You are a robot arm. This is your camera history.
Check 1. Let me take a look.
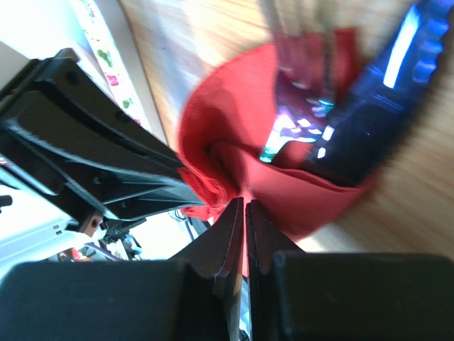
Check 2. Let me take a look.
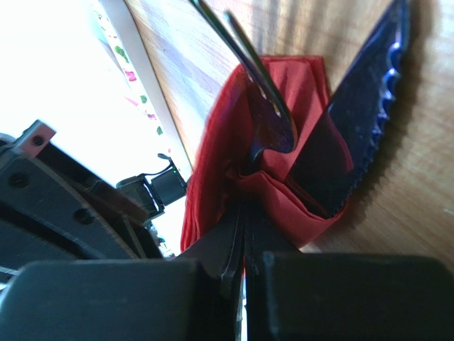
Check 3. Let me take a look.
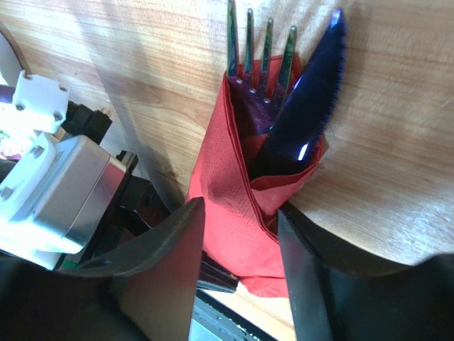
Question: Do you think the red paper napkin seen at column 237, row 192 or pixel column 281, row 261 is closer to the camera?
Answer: red paper napkin seen at column 237, row 192

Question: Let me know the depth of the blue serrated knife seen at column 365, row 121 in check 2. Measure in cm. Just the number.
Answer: 5.1

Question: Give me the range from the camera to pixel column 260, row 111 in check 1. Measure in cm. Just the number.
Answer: 11.1

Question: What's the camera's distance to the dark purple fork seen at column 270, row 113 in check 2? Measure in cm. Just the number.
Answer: 8.4

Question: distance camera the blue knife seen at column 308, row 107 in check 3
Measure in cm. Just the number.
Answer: 9.8

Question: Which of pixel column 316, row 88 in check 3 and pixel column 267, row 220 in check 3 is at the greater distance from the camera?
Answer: pixel column 267, row 220 in check 3

